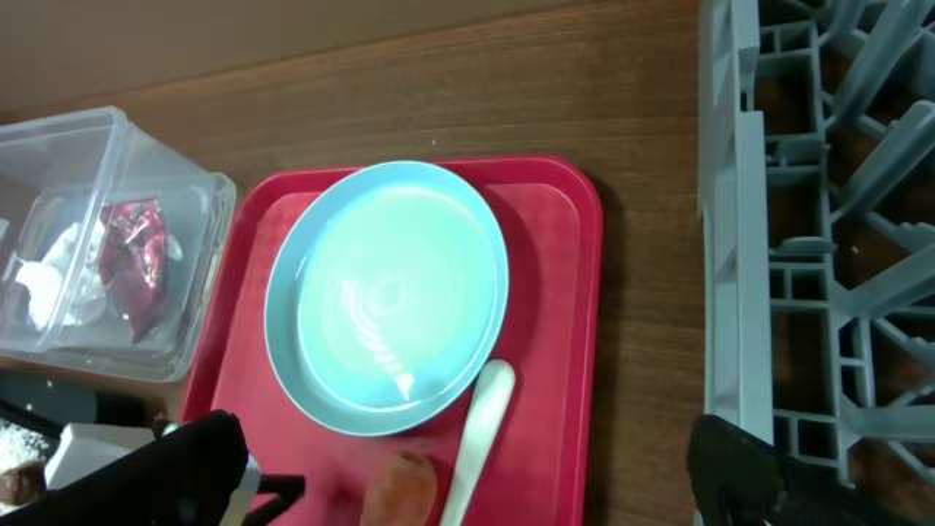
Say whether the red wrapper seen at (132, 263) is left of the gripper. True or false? true
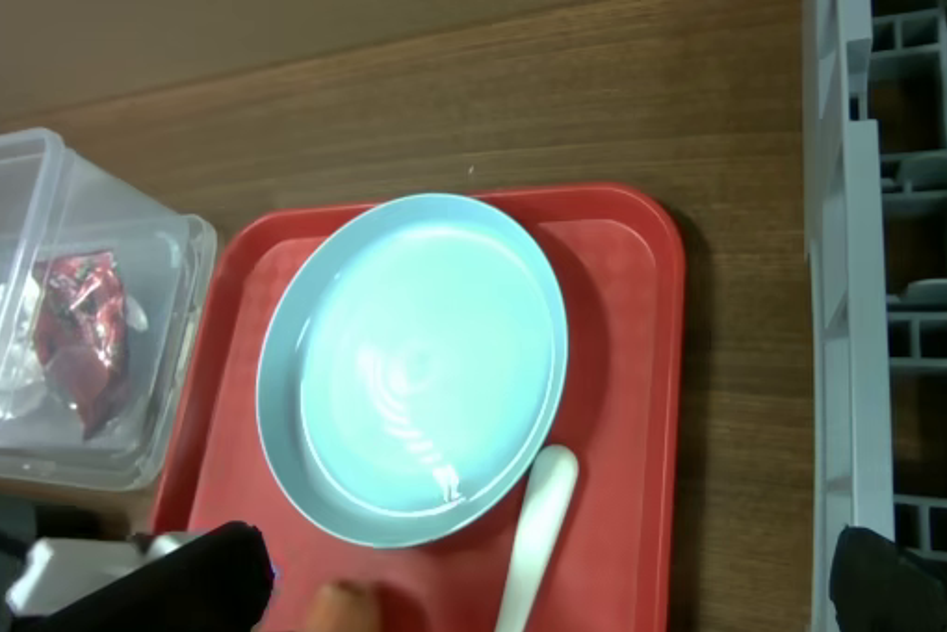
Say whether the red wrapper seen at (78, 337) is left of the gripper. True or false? true
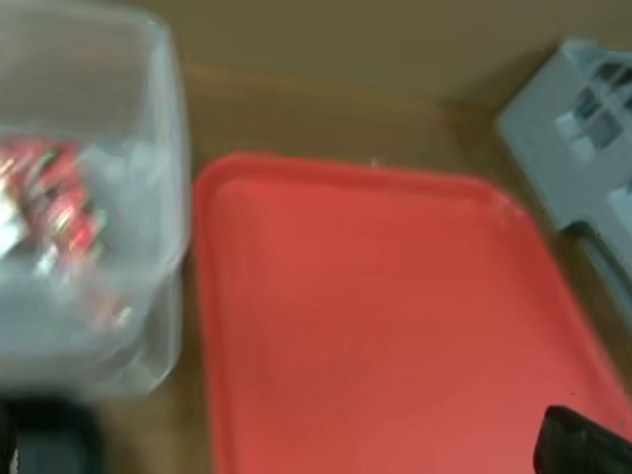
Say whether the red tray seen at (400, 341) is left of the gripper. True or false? false
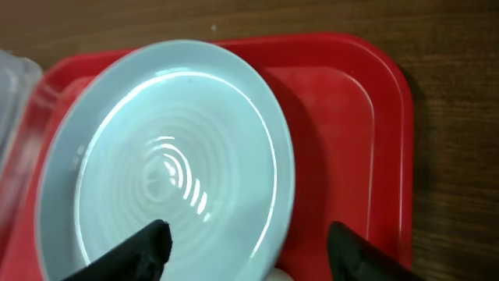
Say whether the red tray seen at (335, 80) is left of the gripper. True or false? false
